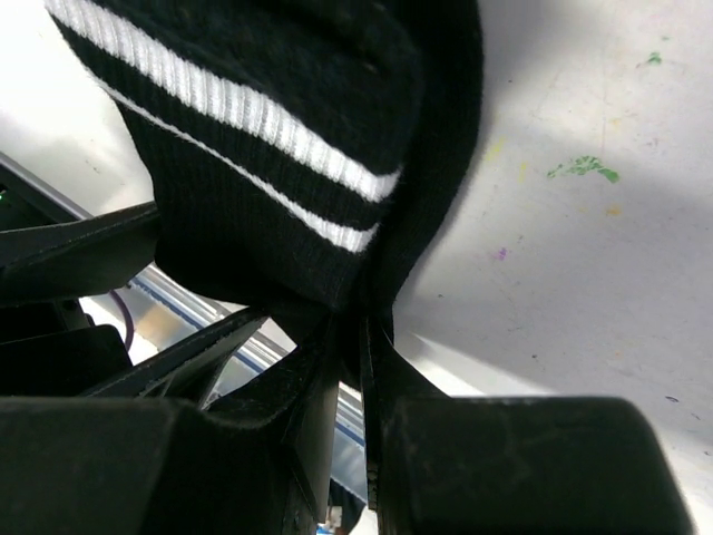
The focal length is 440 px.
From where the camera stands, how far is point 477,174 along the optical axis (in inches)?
3.28

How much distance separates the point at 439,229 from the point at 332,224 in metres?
0.027

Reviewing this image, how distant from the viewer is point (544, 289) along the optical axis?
9.6cm

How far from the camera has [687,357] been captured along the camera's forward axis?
3.42 inches

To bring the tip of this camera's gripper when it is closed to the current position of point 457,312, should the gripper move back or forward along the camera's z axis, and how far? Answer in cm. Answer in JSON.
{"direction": "back", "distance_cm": 2.6}

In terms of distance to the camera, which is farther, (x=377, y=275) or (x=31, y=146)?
(x=31, y=146)

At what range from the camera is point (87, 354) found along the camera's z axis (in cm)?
17.7

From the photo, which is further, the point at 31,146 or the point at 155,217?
the point at 31,146

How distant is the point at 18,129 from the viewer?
9.68 inches

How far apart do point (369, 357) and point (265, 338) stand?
0.182 meters

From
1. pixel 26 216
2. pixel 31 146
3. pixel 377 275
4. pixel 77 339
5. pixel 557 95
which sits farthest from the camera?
pixel 26 216

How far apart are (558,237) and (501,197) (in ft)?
0.043

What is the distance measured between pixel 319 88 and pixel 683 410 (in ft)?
0.351

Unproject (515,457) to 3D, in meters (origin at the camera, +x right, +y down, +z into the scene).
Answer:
(0.011, 0.014, 0.031)

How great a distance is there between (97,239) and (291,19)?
11.1 centimetres

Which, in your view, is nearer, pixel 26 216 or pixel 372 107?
pixel 372 107

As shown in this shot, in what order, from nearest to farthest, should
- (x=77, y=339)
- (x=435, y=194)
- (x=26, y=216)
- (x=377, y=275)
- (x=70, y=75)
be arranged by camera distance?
(x=435, y=194), (x=377, y=275), (x=70, y=75), (x=77, y=339), (x=26, y=216)

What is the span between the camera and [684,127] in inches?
2.25

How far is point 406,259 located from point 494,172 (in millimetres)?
40

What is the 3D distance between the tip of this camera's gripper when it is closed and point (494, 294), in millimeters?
56

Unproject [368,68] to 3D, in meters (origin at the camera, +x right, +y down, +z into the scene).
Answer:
(0.000, -0.034, 0.075)

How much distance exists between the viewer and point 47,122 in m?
0.206

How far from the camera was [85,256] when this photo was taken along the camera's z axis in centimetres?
15.1

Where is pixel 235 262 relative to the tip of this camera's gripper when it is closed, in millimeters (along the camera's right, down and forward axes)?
(-42, -20, 11)

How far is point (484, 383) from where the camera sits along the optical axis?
0.149 metres

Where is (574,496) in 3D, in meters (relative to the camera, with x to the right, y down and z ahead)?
(0.014, 0.016, 0.029)

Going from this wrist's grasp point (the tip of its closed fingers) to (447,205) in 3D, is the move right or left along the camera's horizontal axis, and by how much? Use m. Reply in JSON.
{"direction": "right", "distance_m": 0.023}
